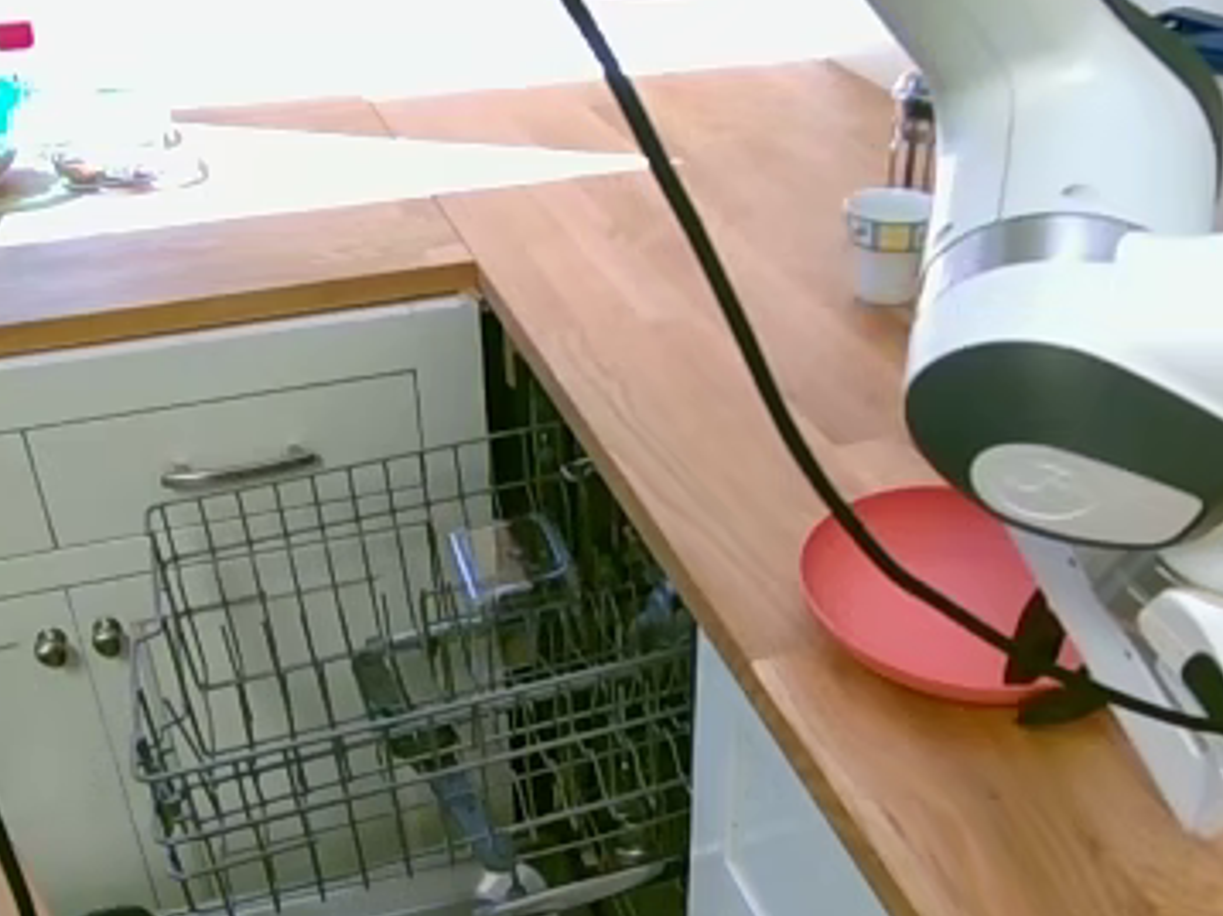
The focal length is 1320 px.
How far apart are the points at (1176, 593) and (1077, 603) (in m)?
0.098
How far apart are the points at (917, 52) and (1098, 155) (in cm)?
7.1
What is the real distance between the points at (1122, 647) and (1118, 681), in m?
0.018
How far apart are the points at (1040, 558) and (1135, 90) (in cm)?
22.3
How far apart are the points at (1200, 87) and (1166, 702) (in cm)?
23.6
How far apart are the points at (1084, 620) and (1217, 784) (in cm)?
9.0
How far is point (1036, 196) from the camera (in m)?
0.415
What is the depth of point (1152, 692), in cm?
53.9
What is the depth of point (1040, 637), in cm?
62.3
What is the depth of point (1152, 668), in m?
0.536
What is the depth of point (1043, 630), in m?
0.618
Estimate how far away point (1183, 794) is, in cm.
53.8
